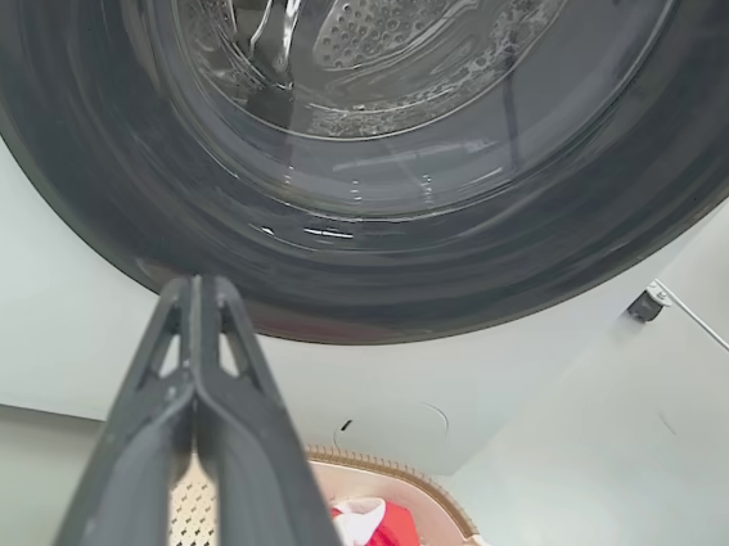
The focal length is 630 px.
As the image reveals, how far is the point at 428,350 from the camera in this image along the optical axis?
1.838 feet

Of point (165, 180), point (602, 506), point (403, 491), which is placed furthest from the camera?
point (602, 506)

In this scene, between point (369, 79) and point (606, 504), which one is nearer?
point (369, 79)

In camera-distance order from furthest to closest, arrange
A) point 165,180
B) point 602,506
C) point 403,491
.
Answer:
point 602,506 → point 403,491 → point 165,180

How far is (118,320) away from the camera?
18.86 inches

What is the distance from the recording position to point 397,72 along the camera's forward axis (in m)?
0.435

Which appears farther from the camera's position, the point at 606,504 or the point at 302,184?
the point at 606,504

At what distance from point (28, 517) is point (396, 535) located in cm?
32.5

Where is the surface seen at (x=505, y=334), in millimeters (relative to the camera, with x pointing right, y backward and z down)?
(113, -566, 52)

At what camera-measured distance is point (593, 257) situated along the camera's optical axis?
49.2 cm

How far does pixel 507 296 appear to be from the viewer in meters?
0.501

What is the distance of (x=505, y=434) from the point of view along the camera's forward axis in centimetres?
97.9

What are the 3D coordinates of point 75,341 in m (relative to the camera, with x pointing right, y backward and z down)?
(-0.239, -0.489, 0.059)

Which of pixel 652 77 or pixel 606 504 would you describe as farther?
pixel 606 504

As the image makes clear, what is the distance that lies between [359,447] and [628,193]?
0.342 meters

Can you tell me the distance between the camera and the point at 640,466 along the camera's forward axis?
3.600 ft

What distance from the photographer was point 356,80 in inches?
16.94

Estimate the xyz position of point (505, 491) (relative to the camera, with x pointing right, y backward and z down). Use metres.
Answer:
(0.181, -0.892, 0.289)

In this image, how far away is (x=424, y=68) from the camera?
17.23 inches

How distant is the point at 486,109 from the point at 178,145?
0.699ft

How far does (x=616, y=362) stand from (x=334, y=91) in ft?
3.404

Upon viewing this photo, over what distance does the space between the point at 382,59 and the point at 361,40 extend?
0.020 m

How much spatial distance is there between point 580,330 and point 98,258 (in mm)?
397
